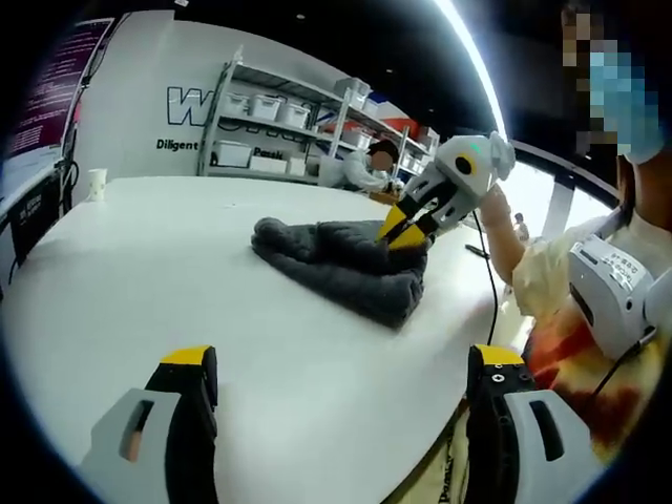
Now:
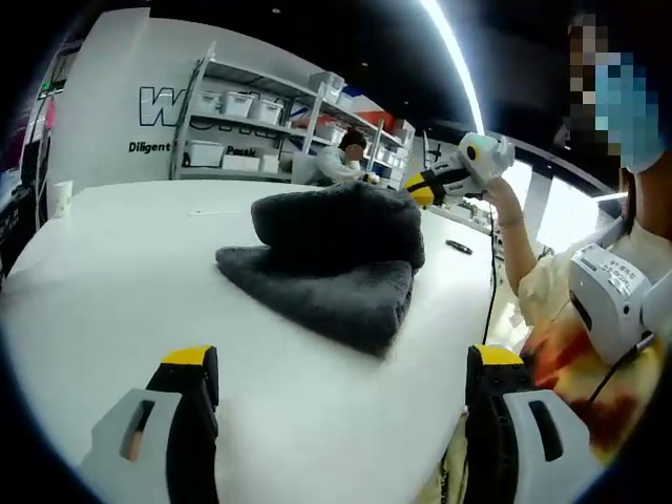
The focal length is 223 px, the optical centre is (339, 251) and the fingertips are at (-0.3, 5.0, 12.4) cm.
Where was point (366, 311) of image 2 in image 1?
[385, 286]
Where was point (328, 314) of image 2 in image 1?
[351, 289]
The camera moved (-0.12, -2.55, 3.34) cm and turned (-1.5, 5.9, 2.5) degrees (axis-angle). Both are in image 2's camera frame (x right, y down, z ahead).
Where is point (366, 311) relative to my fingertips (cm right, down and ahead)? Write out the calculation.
Match in image 1: (385, 286)
Lens distortion: small
Corrected for the turn = (385, 286) rotated by (1.5, -5.9, -2.5) degrees = (363, 278)
Disparity in y = 278 − 311 = -33 px
Pixels from centre = 278 − 251 = 27 px
Depth = (focal length × move down − pixels from centre × move ahead) ÷ disparity = (223 × (-2.55) − 27 × 3.34) ÷ (-33) = (-568.65 − 90.18) ÷ (-33) = -658.83 ÷ (-33) = 20.0 cm
Right of the camera ≈ 2.5 cm
Down from the camera ≈ 5.6 cm
Offset = (right, down, depth) − fingertips = (2.5, 5.6, 20.0) − (-0.3, 5.0, 12.4) = (2.8, 0.6, 7.6) cm
Between the fingers? no
